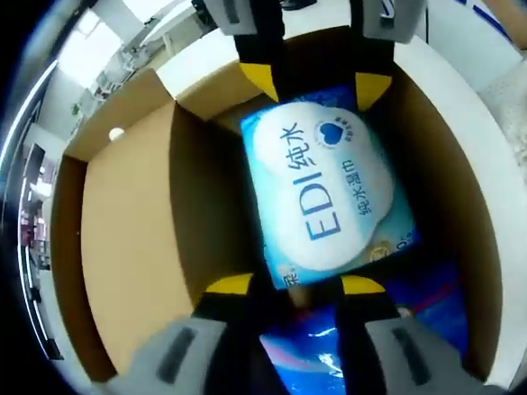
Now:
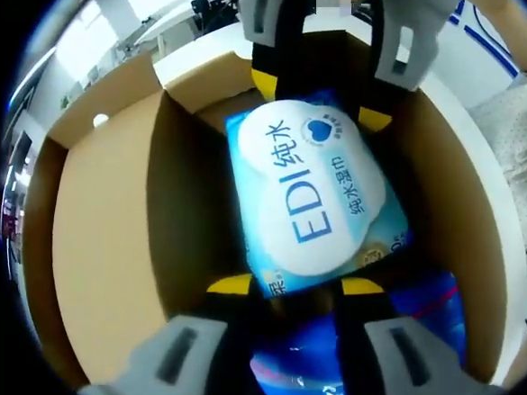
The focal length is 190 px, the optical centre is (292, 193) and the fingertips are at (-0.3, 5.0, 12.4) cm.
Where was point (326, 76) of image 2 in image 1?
[332, 74]
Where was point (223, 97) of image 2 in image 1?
[235, 104]
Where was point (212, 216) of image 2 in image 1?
[231, 213]
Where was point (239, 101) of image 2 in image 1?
[251, 104]
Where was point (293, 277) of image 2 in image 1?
[305, 271]
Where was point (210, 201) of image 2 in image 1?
[229, 199]
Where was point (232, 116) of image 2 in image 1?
[246, 117]
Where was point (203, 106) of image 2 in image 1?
[216, 113]
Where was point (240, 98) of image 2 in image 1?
[251, 102]
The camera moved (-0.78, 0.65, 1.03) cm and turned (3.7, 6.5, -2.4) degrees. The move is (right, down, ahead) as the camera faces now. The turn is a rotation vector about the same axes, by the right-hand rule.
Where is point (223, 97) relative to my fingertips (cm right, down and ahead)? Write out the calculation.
Match in image 1: (235, 104)
Lens distortion: too large to triangulate
Depth ≈ 13.1 cm
Right of the camera ≈ -5.5 cm
Down from the camera ≈ -7.7 cm
From the fingertips = (right, down, depth) − fingertips = (-5.5, -7.7, 13.1) − (-0.3, 5.0, 12.4) = (-5.2, -12.7, 0.7) cm
Between the fingers? no
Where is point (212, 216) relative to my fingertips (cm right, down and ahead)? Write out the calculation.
Match in image 1: (231, 213)
Lens distortion: small
Corrected for the turn = (231, 213) rotated by (-3.7, -6.5, 2.4) degrees = (204, 224)
Shift in x = 204 − 212 = -8 px, too small to triangulate
Depth ≈ 13.2 cm
Right of the camera ≈ -6.0 cm
Down from the camera ≈ 1.7 cm
From the fingertips = (right, down, depth) − fingertips = (-6.0, 1.7, 13.2) − (-0.3, 5.0, 12.4) = (-5.7, -3.3, 0.8) cm
Between the fingers? no
